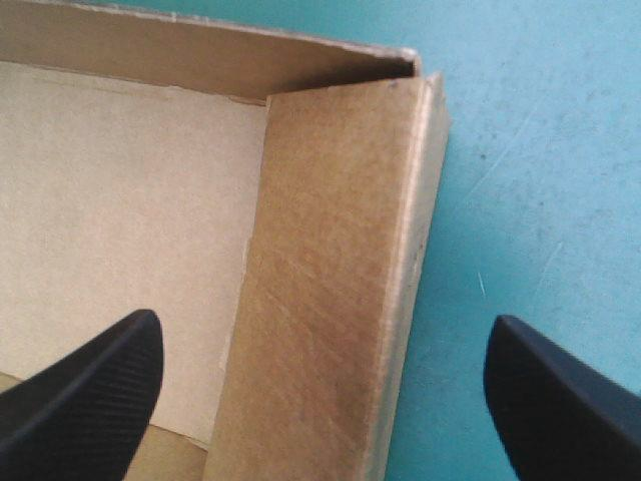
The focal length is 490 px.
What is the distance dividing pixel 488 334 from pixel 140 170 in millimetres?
191

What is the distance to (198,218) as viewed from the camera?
0.255 meters

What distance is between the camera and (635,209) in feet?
0.669

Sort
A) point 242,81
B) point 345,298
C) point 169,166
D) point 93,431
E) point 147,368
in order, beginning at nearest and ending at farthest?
1. point 93,431
2. point 147,368
3. point 345,298
4. point 242,81
5. point 169,166

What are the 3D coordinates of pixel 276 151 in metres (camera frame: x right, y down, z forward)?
(-0.016, -0.026, 0.193)

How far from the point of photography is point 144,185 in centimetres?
26.2

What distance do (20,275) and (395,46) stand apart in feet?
0.788

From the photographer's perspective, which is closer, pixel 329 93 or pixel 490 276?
pixel 329 93

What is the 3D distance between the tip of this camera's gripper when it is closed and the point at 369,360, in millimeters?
13

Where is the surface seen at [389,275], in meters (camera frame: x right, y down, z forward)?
(0.017, 0.014, 0.122)

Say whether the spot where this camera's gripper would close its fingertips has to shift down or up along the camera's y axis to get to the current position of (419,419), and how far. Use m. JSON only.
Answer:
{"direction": "down", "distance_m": 0.062}

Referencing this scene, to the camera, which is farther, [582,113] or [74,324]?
[74,324]

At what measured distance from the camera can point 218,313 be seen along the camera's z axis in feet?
0.837

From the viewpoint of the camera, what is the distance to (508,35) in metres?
0.214

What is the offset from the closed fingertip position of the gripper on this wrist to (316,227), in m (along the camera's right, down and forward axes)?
(-0.002, -0.029, 0.034)

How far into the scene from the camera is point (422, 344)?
230 mm

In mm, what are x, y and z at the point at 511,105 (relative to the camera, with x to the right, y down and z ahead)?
(83, -48, 215)

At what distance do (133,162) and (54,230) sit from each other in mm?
63

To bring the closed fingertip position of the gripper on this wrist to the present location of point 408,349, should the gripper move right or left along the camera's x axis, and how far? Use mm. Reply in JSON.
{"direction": "right", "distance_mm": 40}

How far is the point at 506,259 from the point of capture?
21.9 centimetres

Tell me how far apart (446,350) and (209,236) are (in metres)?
0.128

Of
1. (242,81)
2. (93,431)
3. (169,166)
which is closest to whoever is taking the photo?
(93,431)

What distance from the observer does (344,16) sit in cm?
23.3

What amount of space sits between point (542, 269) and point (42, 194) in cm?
26.1

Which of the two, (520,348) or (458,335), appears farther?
(458,335)

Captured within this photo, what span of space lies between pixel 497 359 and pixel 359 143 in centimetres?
6.6

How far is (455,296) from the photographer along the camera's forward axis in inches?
8.89
